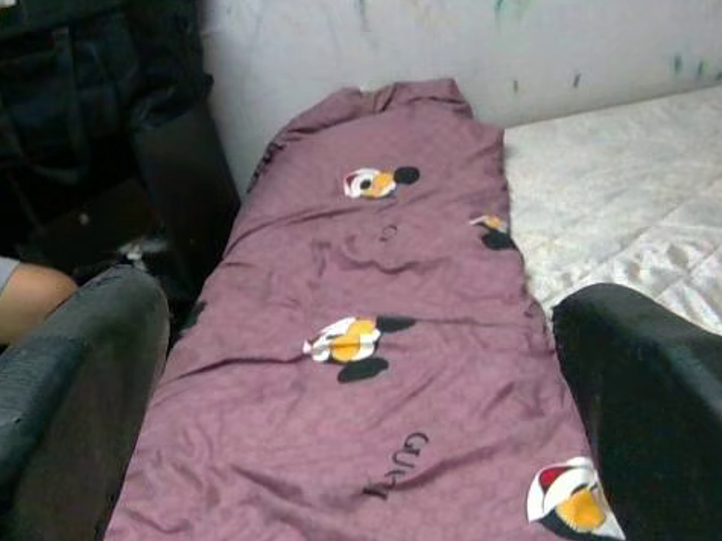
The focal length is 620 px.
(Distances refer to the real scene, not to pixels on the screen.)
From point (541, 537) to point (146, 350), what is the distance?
1.471 feet

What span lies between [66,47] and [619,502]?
1.11 meters

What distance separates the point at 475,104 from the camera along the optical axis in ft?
4.46

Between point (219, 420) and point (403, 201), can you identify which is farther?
point (403, 201)

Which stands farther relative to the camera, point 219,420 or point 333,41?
point 333,41

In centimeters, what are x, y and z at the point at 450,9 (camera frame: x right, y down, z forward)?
(18.2, -53.4, 128.1)

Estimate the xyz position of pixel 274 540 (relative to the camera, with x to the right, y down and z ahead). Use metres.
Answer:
(-0.073, 0.227, 0.516)

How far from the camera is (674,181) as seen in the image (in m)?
0.95

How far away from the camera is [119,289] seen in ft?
0.28

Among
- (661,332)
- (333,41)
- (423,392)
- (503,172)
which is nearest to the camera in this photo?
(661,332)

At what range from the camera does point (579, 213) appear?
36.82 inches

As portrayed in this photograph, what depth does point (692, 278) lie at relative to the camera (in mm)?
734

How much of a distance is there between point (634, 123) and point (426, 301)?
67.7cm

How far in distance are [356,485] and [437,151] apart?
30.10 inches

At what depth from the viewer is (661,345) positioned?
0.256 feet

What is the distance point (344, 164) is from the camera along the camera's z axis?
1.19 m

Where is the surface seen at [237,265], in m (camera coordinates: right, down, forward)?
(-0.203, -0.008, 1.005)

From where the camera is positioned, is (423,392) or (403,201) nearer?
(423,392)

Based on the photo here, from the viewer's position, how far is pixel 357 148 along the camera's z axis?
1.22 metres

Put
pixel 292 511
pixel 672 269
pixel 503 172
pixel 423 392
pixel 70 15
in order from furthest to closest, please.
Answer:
pixel 503 172
pixel 70 15
pixel 672 269
pixel 423 392
pixel 292 511

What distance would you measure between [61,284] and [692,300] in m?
0.92

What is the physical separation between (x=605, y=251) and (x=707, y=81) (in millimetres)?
695

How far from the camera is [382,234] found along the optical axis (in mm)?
948
